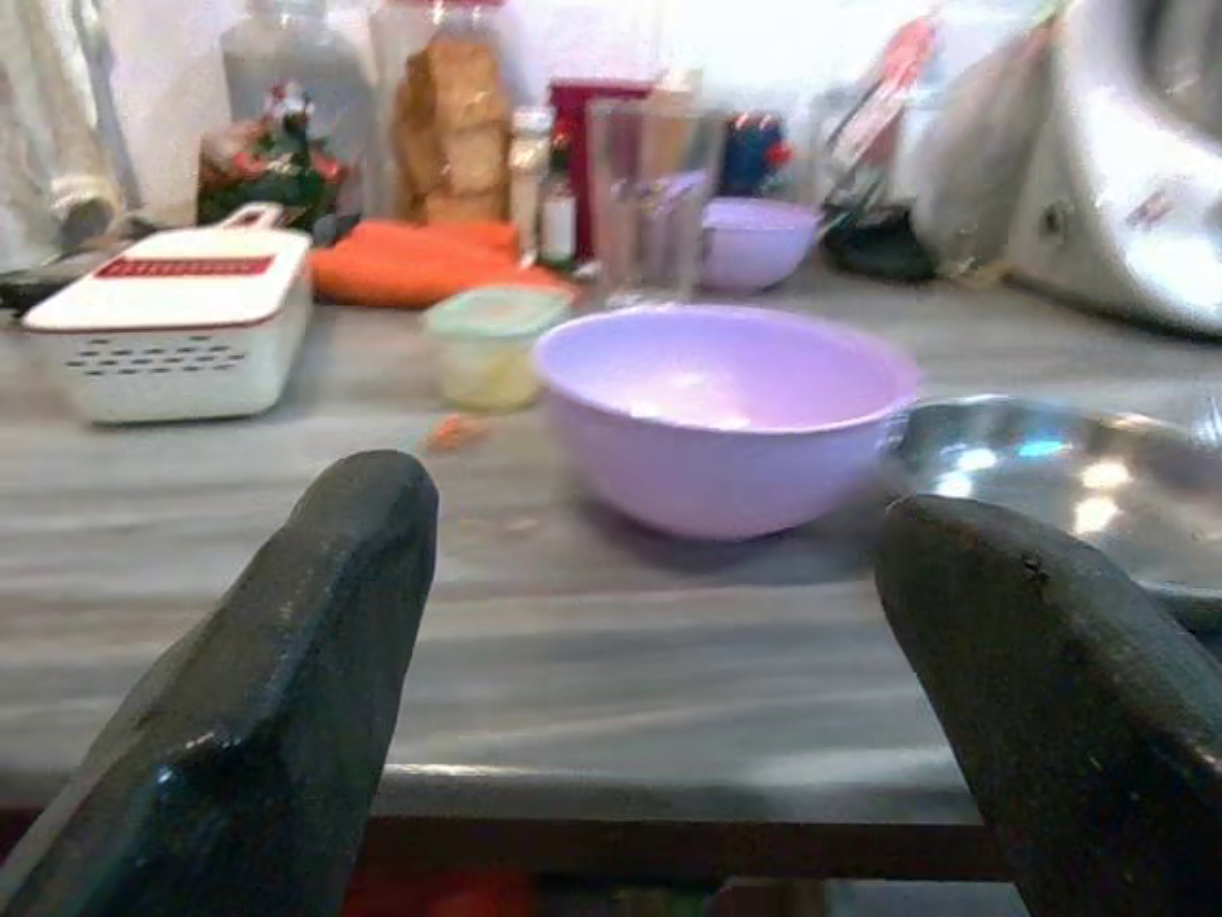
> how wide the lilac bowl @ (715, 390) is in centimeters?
Approx. 11.1 centimeters
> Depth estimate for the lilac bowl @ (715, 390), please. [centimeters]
Approx. 35.0 centimeters
